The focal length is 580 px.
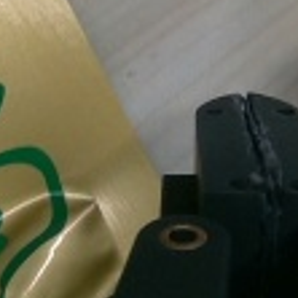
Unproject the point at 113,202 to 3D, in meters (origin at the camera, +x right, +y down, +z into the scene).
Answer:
(-0.007, 0.011, 0.122)

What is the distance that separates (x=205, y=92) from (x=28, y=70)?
4.0 centimetres

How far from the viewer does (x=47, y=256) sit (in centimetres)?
11.7

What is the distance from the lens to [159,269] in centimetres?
6.6

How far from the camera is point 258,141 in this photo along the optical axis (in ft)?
0.289

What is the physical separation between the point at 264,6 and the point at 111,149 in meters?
0.054

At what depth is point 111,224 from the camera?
12.0cm

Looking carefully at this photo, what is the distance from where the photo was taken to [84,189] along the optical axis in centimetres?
12.2

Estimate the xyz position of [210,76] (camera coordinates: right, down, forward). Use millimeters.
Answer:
(15, -17, 137)

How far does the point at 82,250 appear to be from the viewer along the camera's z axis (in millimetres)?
117

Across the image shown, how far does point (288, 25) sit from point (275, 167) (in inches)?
2.82

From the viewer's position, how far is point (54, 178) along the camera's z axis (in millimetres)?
122

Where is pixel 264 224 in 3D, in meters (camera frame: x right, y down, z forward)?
(0.015, 0.010, 0.076)

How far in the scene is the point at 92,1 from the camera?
14.4 cm

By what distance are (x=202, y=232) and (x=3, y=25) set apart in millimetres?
80

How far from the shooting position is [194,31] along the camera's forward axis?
14.1cm

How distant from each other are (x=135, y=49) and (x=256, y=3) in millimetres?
33
